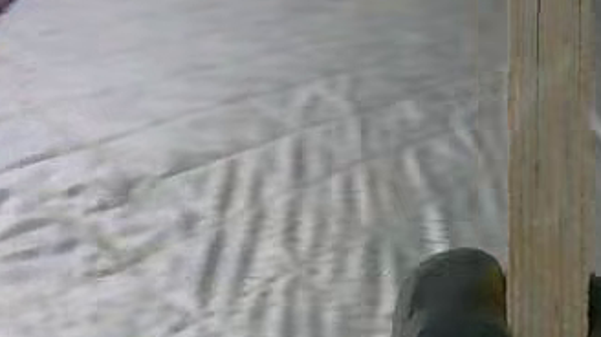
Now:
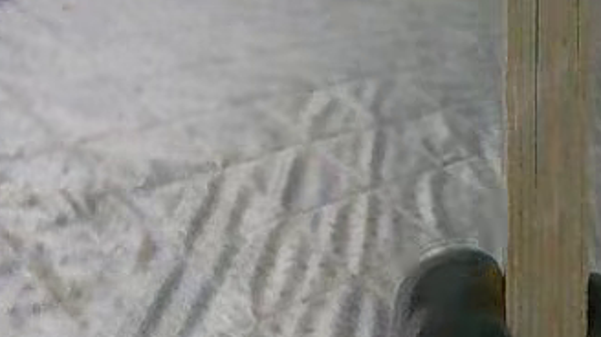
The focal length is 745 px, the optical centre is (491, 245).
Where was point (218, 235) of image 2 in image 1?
[243, 205]
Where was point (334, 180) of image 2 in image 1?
[331, 158]
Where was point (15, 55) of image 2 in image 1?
[17, 74]
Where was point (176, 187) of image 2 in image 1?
[198, 171]
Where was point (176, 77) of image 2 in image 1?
[170, 84]
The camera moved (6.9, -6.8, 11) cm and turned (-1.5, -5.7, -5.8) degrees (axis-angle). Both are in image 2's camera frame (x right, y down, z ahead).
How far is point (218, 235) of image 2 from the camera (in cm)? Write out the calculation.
Match in image 1: (243, 205)
Lens distortion: small
Without the rotation = (243, 205) rotated by (1.5, 5.7, 5.8) degrees = (328, 166)
Disparity in x = 328 - 218 = 110 px
Pixels from centre = 328 - 491 = -163 px
Depth = (focal length * move right - pixels from centre * move ahead) / disparity = (745 * 6.9 - (-163) * 11) / 110 = (5140.5 - (-1793)) / 110 = 6933.5 / 110 = 63.0 cm
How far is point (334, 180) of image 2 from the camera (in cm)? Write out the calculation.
Match in image 1: (331, 158)
Lens distortion: small
Without the rotation = (331, 158) rotated by (1.5, 5.7, 5.8) degrees = (417, 128)
Disparity in x = 417 - 334 = 83 px
Pixels from centre = 417 - 491 = -74 px
Depth = (focal length * move right - pixels from centre * move ahead) / disparity = (745 * 6.9 - (-74) * 11) / 83 = (5140.5 - (-814)) / 83 = 5954.5 / 83 = 71.7 cm
